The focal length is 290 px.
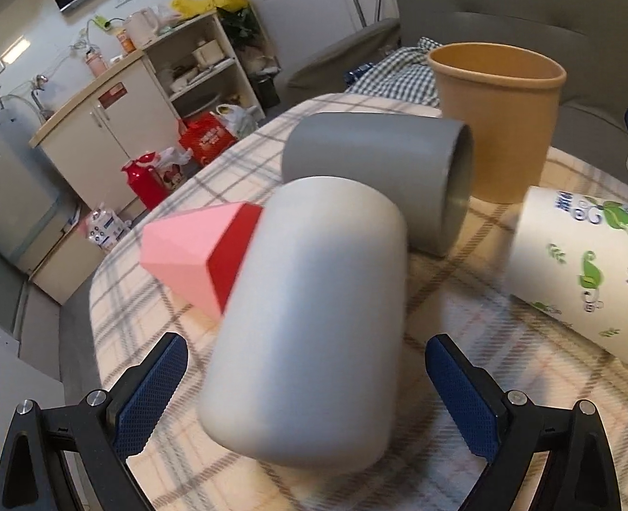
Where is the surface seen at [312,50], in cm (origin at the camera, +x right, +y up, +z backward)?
(-0.4, 118.9, -140.3)

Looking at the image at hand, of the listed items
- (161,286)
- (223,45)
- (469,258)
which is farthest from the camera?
(223,45)

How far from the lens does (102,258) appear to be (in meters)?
1.330

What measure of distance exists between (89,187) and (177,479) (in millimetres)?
1648

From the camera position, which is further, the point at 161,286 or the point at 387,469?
the point at 161,286

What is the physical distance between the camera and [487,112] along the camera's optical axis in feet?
0.394

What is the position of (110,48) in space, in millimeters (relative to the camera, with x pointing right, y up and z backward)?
(-1230, 1263, -1112)

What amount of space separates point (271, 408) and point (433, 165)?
108 mm

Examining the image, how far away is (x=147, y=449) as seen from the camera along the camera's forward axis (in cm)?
12.7

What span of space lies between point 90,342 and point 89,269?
0.537m

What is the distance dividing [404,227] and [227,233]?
8.0 centimetres

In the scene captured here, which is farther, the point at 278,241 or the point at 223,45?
the point at 223,45

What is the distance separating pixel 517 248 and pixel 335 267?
0.251 ft

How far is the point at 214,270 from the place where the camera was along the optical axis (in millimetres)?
126

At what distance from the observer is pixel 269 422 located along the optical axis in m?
0.067

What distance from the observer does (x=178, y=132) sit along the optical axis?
4.598ft

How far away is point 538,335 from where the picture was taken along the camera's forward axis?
109 millimetres

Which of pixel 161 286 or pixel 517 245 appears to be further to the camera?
pixel 161 286

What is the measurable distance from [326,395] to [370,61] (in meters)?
1.046

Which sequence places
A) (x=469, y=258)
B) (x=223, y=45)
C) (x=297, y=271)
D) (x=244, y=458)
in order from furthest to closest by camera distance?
(x=223, y=45)
(x=469, y=258)
(x=244, y=458)
(x=297, y=271)

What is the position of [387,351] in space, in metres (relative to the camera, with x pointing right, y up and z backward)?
(0.024, -0.031, -0.089)

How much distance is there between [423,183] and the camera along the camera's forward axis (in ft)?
0.378

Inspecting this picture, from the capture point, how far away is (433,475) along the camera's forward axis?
3.54 inches
